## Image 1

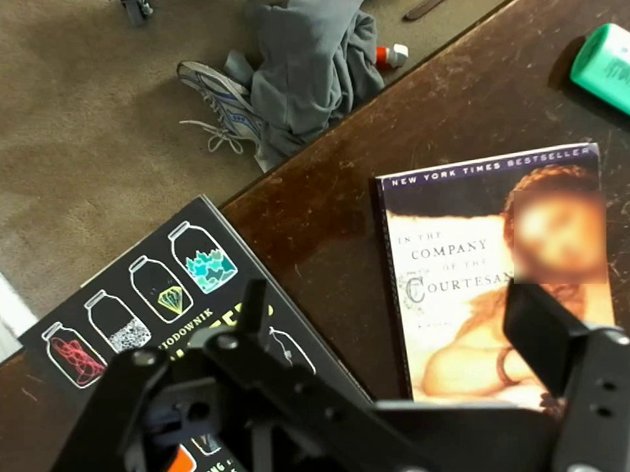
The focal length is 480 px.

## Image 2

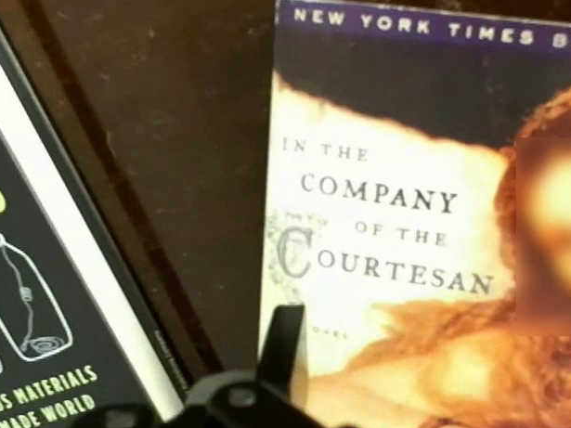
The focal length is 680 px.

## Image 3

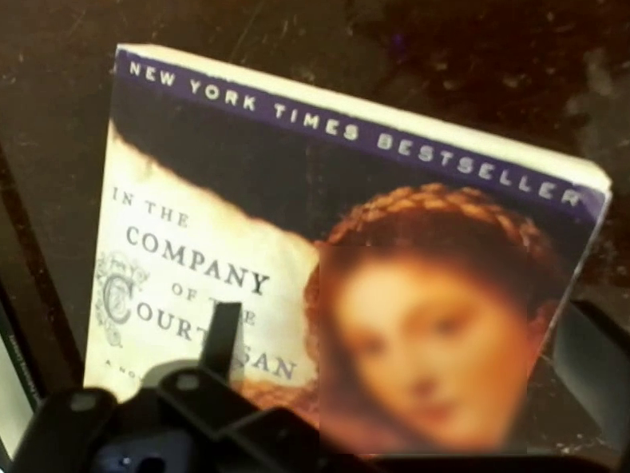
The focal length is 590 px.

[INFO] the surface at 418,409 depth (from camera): 17.3 centimeters.
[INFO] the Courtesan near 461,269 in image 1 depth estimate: 31.5 centimeters.
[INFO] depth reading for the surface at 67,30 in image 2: 24.4 centimeters.
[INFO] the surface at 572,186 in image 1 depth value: 31.3 centimeters.
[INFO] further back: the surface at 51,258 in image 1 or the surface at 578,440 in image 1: The surface at 51,258 in image 1.
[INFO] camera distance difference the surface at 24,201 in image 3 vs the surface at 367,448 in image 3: 3.5 centimeters.
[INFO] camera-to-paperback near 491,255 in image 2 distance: 20.3 centimeters.
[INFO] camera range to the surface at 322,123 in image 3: 15.6 centimeters.
